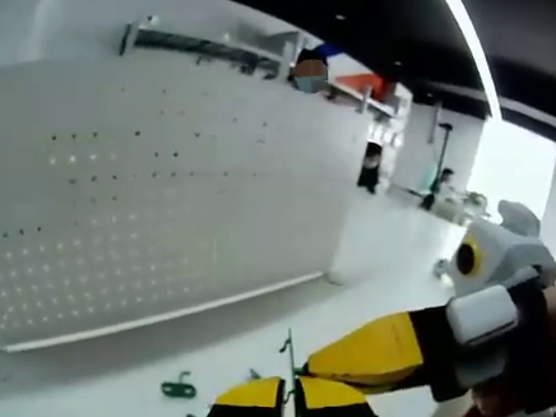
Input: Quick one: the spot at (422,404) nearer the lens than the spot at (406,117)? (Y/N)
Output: Y
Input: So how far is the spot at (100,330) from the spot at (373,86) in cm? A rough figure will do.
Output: 487
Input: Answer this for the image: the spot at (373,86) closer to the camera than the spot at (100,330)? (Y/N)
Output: N
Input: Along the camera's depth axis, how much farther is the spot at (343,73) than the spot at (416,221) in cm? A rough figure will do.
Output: 246
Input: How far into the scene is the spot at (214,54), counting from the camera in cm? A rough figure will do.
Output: 246
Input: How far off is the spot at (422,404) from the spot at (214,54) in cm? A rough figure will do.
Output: 303
